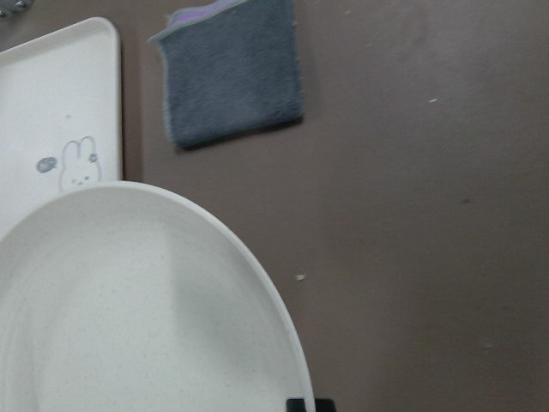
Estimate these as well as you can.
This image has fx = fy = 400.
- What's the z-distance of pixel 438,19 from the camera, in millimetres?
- 292 millimetres
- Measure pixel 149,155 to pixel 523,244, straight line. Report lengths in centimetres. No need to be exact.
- 31 centimetres
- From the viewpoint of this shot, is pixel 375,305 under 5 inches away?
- No
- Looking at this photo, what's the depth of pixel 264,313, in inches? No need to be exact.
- 7 inches
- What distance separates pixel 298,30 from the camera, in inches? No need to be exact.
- 13 inches
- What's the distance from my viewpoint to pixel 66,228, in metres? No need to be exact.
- 0.18 metres
